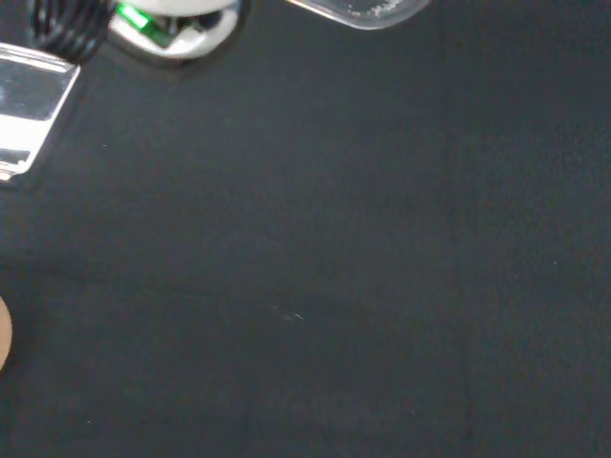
Between pixel column 91, row 92 and pixel column 15, row 319, the one lying at greater depth is pixel column 91, row 92.
In this image, the depth of pixel column 40, row 278 is roughly 32.4 cm.
The distance between the lens and pixel column 415, row 36 is 47.8 cm.
From the lens, pixel column 277, row 238 is about 35.8 cm away.
Pixel column 188, row 347 sits 31.6 cm from the camera.
From the viewpoint of this photo, pixel column 422, row 78 is 45.4 cm away.
